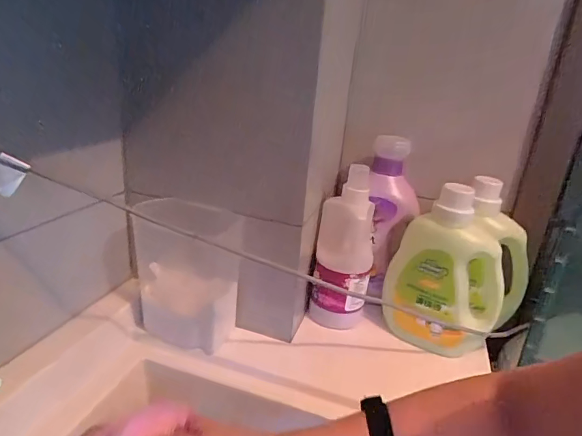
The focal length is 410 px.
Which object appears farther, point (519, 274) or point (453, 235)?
point (519, 274)

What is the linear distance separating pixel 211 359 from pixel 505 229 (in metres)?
0.543

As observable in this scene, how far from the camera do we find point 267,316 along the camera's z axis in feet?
2.473

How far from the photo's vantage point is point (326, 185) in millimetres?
843

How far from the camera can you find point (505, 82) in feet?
2.487

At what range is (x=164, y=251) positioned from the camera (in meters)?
0.663

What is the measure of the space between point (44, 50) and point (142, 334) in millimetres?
434

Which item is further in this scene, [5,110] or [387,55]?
[5,110]

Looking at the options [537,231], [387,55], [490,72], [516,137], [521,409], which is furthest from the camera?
[516,137]

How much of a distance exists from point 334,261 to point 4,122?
558mm

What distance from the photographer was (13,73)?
21.80 inches

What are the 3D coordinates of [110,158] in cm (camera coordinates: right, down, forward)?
(-28.6, -9.5, 64.6)

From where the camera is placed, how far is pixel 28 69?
1.808ft

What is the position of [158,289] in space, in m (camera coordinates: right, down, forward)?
(-0.220, 0.119, 0.676)

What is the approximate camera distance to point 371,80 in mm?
485

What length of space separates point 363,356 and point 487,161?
1.934 ft

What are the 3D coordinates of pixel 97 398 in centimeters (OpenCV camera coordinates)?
(-28.5, 26.6, 59.8)

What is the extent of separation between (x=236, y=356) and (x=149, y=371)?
0.134 m

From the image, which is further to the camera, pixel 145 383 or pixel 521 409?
pixel 145 383

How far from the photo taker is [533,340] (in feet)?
2.127

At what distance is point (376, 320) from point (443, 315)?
0.114 meters

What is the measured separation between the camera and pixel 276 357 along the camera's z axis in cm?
63.9

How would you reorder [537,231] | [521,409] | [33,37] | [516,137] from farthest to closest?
1. [516,137]
2. [537,231]
3. [33,37]
4. [521,409]
